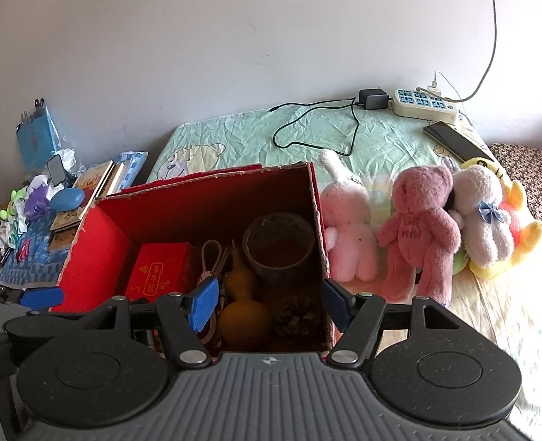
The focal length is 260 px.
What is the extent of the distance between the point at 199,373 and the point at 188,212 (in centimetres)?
25.1

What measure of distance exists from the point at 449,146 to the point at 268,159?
342mm

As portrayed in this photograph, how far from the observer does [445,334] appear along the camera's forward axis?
57 mm

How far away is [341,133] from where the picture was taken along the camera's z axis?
465 millimetres

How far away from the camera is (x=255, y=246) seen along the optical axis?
0.279 metres

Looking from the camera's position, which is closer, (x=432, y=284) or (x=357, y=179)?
(x=432, y=284)

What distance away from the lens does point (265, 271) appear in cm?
24.3

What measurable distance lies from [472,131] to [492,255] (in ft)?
1.295

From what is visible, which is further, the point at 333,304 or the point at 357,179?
the point at 357,179

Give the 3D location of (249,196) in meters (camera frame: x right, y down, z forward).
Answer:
(-0.022, -0.025, 0.266)

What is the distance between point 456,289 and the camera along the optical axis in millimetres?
236

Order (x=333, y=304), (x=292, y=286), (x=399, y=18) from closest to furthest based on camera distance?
(x=333, y=304) → (x=292, y=286) → (x=399, y=18)

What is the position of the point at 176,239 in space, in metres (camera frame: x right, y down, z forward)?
(-0.123, 0.025, 0.322)

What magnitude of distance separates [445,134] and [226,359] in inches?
20.82

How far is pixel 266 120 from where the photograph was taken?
556 mm

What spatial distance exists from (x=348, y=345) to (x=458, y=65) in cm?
77.0

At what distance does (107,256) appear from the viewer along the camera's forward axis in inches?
10.84

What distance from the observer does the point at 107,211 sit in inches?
10.91

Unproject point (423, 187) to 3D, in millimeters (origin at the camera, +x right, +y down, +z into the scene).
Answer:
(134, -29, 198)

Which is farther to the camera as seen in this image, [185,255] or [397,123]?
[397,123]

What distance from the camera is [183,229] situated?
0.307m

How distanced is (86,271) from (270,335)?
21.8 centimetres

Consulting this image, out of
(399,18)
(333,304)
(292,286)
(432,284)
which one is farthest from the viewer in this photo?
(399,18)
